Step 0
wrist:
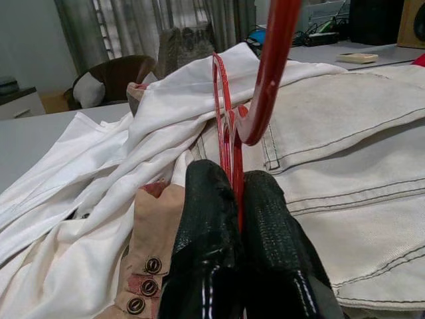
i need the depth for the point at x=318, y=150 19.1 cm
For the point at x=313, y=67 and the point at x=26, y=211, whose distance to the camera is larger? The point at x=313, y=67
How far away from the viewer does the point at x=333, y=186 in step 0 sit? 17.6 cm
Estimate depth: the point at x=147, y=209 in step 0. 19.6 cm
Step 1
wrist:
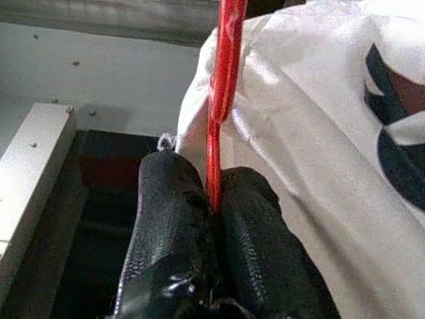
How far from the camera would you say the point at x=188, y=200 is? 7.2 cm
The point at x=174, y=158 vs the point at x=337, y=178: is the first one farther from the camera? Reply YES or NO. NO
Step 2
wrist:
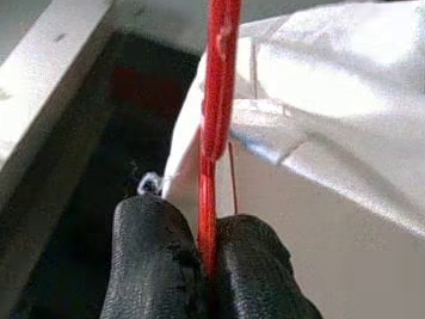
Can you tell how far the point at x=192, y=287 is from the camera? 6.5 cm
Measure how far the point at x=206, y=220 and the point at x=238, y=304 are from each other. 1.9 cm
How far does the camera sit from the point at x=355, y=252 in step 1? 11.3 cm
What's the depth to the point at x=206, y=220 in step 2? 8.1 cm
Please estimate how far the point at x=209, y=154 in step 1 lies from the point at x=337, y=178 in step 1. 5.9 cm
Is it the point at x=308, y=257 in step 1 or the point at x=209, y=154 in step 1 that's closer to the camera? The point at x=308, y=257 in step 1
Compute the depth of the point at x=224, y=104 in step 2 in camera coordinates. 7.8 cm
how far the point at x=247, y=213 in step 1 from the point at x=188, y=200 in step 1 1.1 cm
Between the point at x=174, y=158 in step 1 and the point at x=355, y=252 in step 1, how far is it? 6.2 cm
